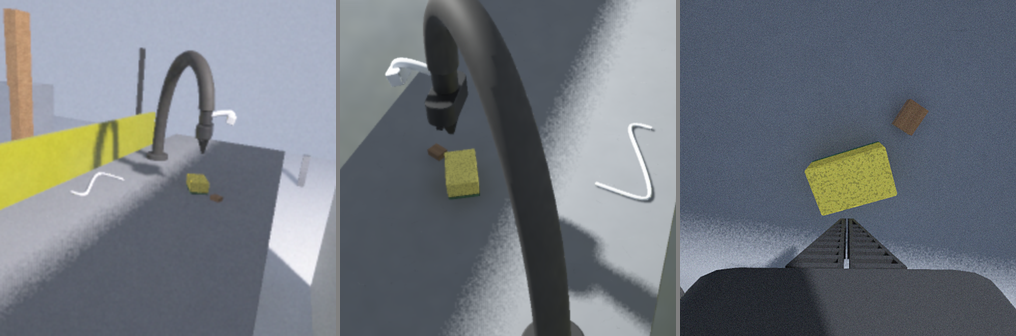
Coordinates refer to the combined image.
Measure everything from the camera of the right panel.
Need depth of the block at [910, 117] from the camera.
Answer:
19.5 cm
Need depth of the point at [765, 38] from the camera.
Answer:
18.7 cm
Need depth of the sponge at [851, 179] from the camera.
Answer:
18.8 cm
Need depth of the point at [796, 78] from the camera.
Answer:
19.7 cm
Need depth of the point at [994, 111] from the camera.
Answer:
20.4 cm
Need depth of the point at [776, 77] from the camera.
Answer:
19.7 cm
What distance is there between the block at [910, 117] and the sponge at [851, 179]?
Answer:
9.1 cm
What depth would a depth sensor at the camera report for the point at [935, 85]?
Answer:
19.7 cm
